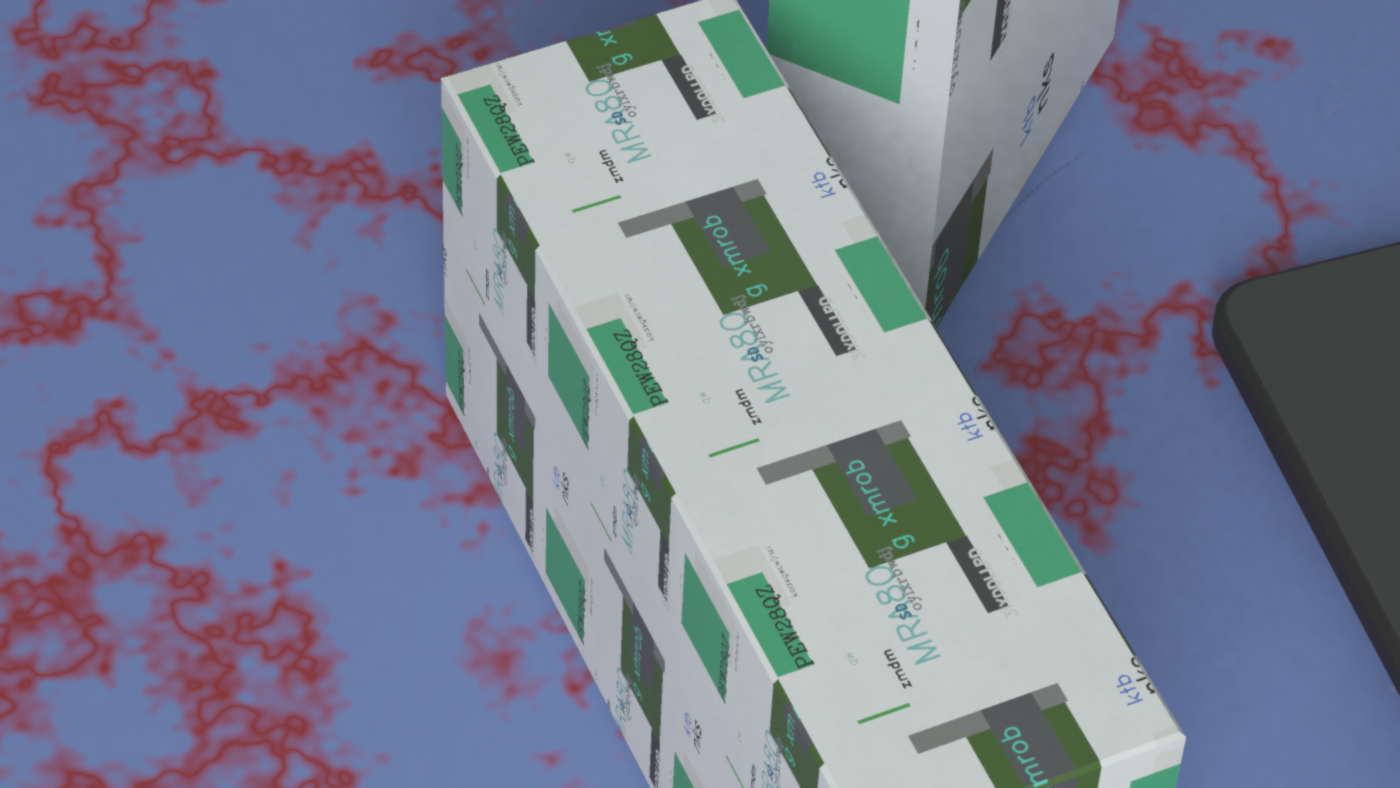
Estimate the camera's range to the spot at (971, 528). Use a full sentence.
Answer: The spot at (971, 528) lies at roughly 28.1 inches from the camera.
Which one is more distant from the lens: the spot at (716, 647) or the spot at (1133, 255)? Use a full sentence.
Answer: Depth comparison of the spot at (716, 647) and the spot at (1133, 255): the farther is the spot at (1133, 255).
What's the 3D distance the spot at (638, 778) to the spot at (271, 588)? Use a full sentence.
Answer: The distance from the spot at (638, 778) to the spot at (271, 588) is 3.0 inches.
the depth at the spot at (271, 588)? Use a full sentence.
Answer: Relative to the camera, the spot at (271, 588) sits at a depth of 31.9 inches.
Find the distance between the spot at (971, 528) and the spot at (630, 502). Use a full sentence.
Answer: Going straight from the spot at (971, 528) to the spot at (630, 502) covers 2.4 inches.
